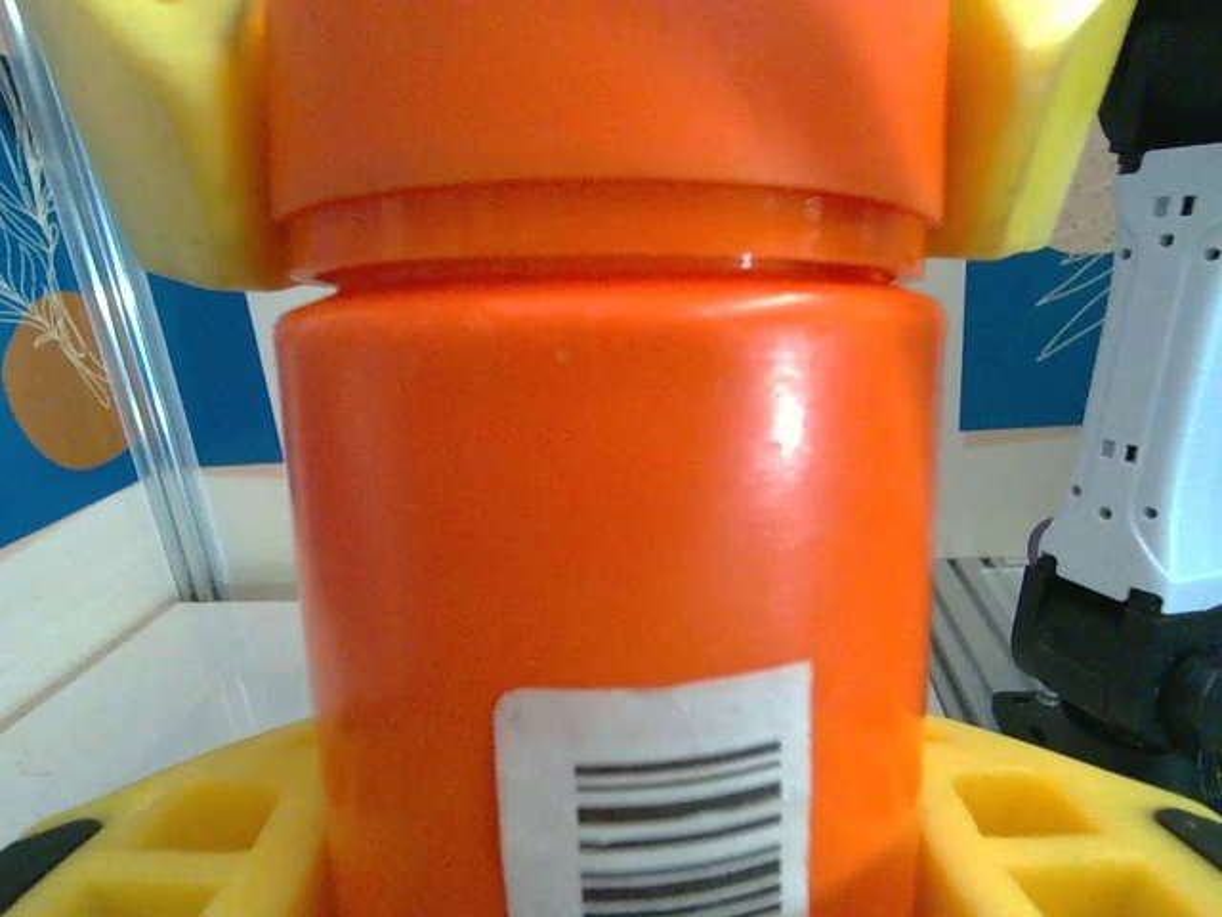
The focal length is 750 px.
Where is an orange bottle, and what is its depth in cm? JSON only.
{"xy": [608, 386], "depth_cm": 4.6}
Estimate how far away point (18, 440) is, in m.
0.625
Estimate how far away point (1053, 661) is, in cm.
36.2
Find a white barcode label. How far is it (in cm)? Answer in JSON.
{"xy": [655, 803], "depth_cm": 5.0}
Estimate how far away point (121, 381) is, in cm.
72.6
